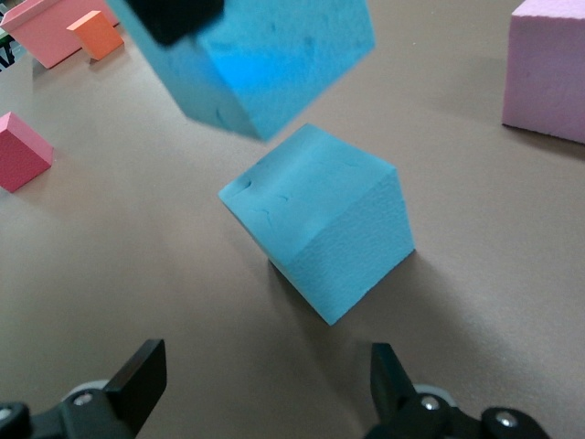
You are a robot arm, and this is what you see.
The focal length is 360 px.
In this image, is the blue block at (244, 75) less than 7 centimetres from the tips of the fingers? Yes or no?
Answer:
no
